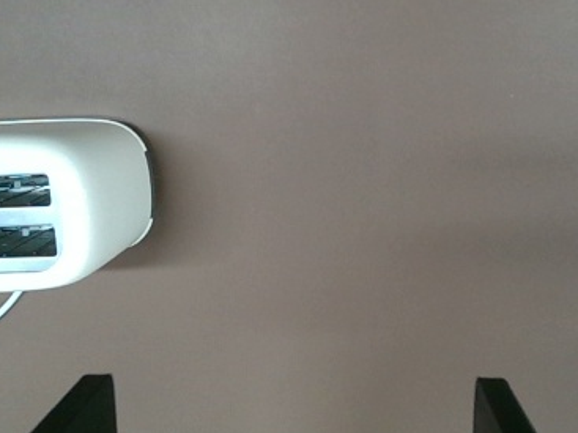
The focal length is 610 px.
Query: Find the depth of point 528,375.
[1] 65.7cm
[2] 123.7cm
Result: 1
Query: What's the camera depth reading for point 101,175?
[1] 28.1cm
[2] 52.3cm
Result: 2
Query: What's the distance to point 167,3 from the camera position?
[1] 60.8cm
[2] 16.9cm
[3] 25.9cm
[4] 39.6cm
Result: 1
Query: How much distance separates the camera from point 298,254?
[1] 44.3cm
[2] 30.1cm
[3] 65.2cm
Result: 3
